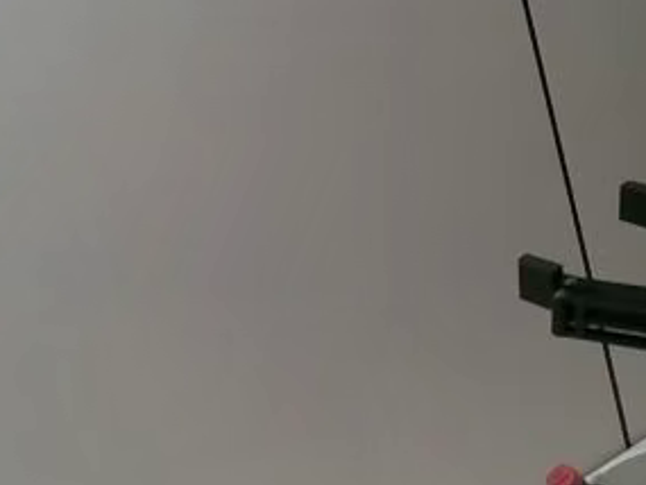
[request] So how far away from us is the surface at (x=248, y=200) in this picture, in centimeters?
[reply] ~46.8 centimeters
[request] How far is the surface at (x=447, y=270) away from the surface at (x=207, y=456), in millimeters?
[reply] ~174 millimeters
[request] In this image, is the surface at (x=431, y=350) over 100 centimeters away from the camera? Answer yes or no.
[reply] no
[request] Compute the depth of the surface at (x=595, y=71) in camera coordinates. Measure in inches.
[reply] ~21.8 inches
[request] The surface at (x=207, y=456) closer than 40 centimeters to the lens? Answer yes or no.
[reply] no
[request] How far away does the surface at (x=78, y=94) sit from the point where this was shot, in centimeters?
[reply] ~42.4 centimeters
